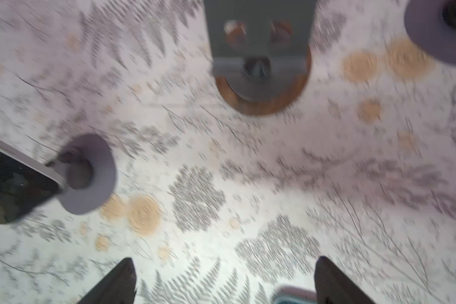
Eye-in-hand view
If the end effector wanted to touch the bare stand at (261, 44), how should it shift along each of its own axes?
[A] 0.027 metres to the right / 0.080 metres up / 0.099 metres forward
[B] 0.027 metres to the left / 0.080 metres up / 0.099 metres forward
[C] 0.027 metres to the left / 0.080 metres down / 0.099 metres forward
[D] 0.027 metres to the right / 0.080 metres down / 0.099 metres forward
A
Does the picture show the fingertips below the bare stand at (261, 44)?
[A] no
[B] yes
B
